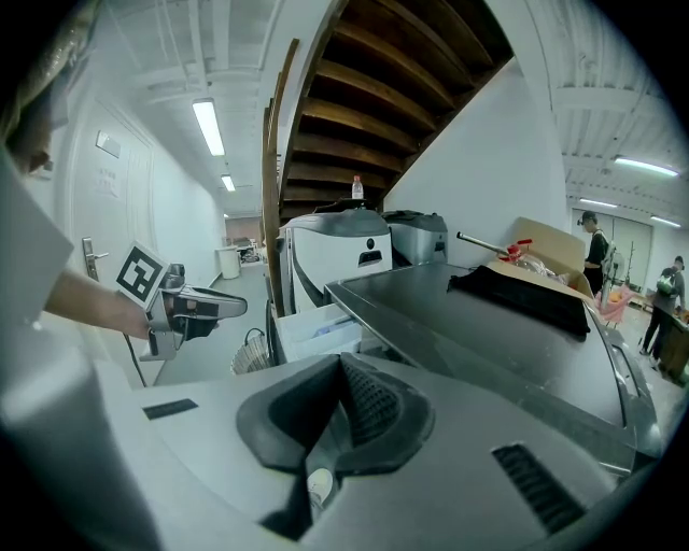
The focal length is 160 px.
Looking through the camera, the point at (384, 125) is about one hundred five centimetres away.
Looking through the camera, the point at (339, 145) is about one hundred fourteen centimetres away.
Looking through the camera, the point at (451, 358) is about sixteen centimetres away.
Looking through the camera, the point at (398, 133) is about one hundred thirteen centimetres away.
